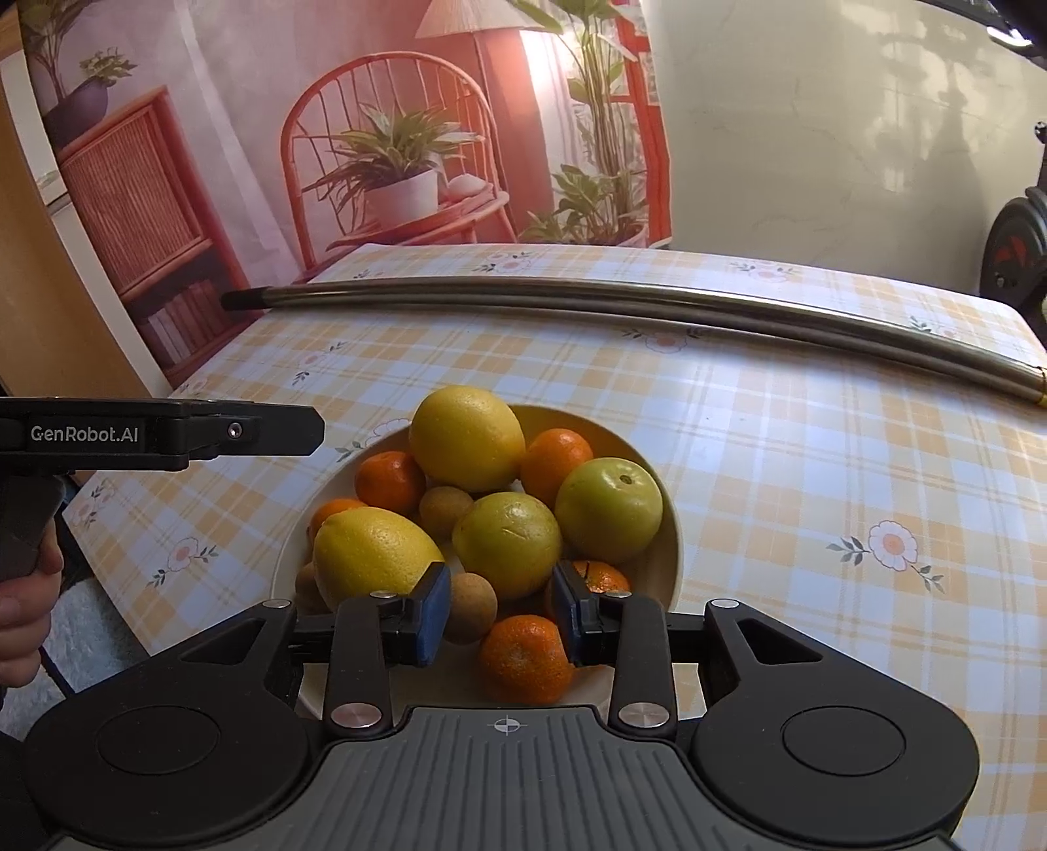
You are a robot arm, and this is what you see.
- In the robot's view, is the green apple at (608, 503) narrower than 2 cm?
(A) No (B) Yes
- (A) No
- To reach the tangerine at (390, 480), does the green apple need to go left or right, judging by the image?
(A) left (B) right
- (A) left
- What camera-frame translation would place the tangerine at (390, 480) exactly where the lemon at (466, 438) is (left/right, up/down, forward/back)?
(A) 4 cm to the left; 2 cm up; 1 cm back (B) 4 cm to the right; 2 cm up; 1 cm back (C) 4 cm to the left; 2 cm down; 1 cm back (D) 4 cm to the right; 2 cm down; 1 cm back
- (B) 4 cm to the right; 2 cm up; 1 cm back
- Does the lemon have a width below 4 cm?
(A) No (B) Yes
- (A) No
